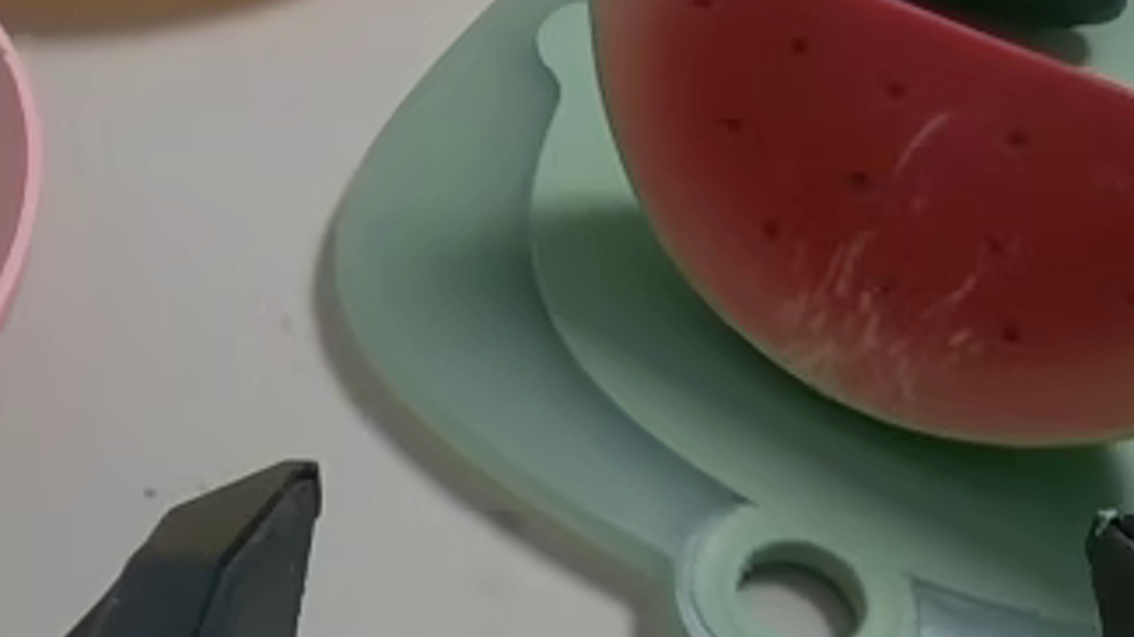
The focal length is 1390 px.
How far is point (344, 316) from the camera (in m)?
0.236
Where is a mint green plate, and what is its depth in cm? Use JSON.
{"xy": [509, 292], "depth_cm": 24.3}
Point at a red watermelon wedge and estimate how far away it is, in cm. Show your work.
Pixel: (992, 246)
Endpoints: (896, 420), (1038, 55)
Span in the image = √((1038 − 896)² + (420 − 55)²) = 392 px
Physical span ≈ 6.0 cm
Depth = focal length × physical span / span in the image = 1390 × 6.0 / 392 = 21.3 cm
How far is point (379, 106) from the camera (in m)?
0.274
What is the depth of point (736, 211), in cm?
22.1
